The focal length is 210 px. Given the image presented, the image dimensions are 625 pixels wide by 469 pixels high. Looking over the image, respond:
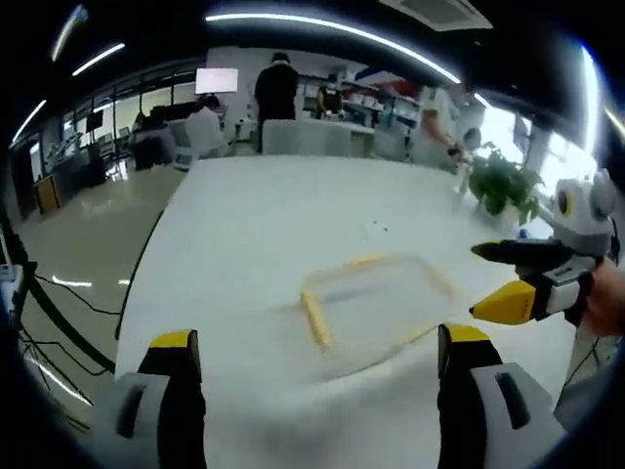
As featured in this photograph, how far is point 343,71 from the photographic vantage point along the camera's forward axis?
388.5 cm

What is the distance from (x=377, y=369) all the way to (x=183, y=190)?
2.094ft

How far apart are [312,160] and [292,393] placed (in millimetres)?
827

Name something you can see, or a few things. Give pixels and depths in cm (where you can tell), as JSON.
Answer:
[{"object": "potted plant", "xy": [500, 186]}, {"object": "long white table", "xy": [255, 226], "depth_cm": 40.6}]

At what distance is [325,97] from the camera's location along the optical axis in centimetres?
331.2

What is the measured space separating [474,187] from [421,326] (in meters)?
0.683

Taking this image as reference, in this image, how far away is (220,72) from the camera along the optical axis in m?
1.749

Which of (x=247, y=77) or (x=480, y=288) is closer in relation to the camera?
(x=480, y=288)

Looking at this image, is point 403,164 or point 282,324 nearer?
point 282,324

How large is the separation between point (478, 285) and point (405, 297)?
0.195 meters

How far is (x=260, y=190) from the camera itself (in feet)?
1.801

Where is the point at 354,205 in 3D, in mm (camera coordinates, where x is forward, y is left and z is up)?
(532, -94, 74)

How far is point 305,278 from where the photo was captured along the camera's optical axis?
1.018 ft

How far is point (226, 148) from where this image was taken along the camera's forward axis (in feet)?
6.045

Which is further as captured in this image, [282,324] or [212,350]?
[282,324]

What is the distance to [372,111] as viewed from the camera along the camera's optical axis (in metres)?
4.587

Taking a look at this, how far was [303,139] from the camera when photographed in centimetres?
89.3

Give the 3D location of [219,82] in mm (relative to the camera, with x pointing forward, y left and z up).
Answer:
(1821, 1230, 1869)
